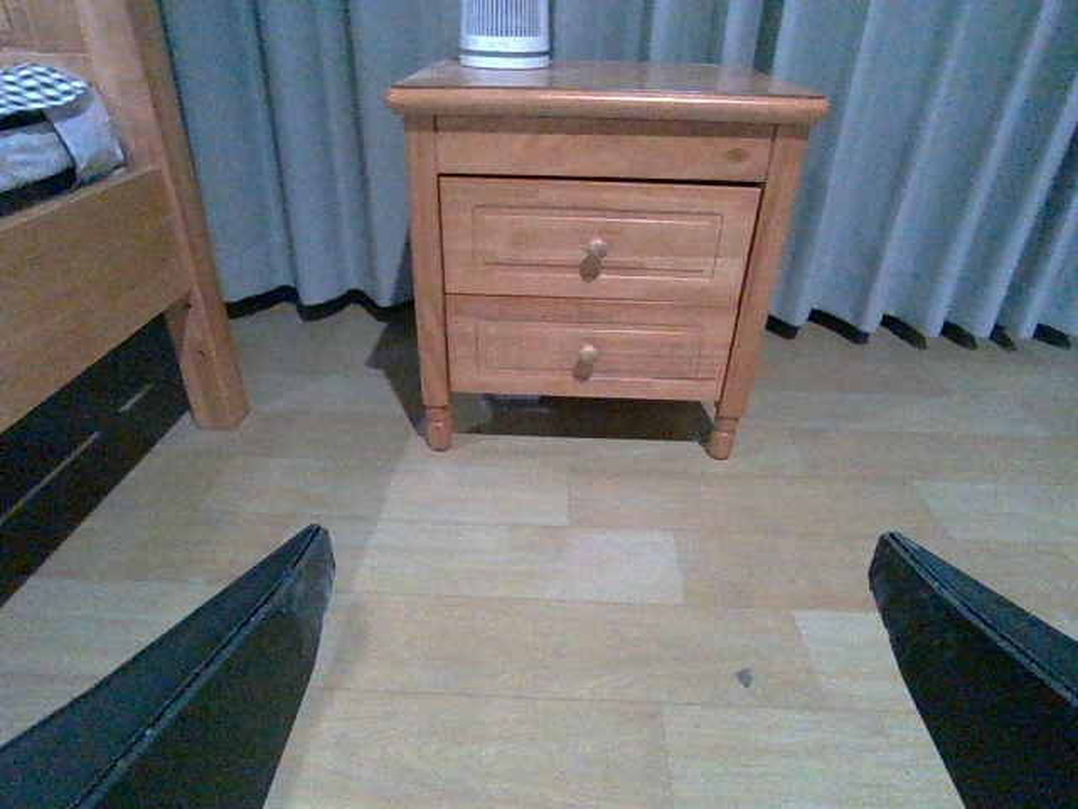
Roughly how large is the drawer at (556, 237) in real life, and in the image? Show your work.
Physical span ≈ 35.3 cm
Opposite edges: (443, 233), (748, 246)
Span in the image = √((748 − 443)² + (246 − 233)²) = 305 px
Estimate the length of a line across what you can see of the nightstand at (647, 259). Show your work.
Physical span ≈ 42.7 cm
Opposite edges: (413, 252), (779, 263)
Span in the image = √((779 − 413)² + (263 − 252)²) = 366 px
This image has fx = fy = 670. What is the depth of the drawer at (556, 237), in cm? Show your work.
Depth = focal length × physical span / span in the image = 670 × 35.3 / 305 = 77.5 cm
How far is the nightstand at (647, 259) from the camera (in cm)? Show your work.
Depth = focal length × physical span / span in the image = 670 × 42.7 / 366 = 78.2 cm
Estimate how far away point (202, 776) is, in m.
0.07
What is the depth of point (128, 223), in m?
0.72
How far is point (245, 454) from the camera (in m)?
0.96
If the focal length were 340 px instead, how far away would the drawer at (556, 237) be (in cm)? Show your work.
Depth = focal length × physical span / span in the image = 340 × 35.3 / 305 = 39.4 cm
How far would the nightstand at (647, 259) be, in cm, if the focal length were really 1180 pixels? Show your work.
Depth = focal length × physical span / span in the image = 1180 × 42.7 / 366 = 137.7 cm
